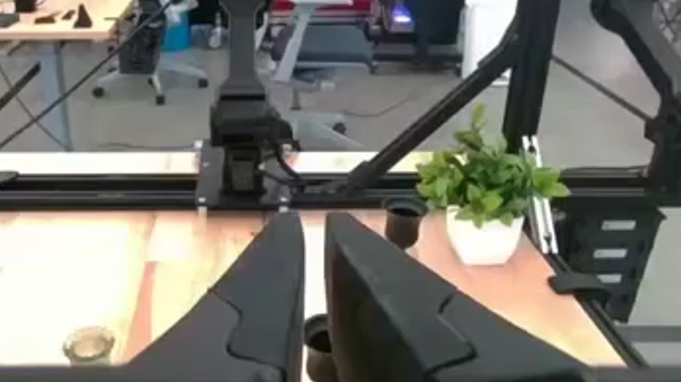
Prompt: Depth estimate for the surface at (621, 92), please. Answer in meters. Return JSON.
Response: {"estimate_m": 4.148}

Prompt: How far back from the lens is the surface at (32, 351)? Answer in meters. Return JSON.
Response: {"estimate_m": 0.583}

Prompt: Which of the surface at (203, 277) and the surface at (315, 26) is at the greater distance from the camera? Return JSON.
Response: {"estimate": "surface at (315, 26)"}

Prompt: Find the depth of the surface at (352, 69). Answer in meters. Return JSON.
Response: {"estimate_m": 2.768}

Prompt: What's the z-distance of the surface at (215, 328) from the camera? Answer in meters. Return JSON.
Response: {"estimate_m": 0.067}

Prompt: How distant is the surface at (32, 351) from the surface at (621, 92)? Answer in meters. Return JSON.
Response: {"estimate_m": 4.176}

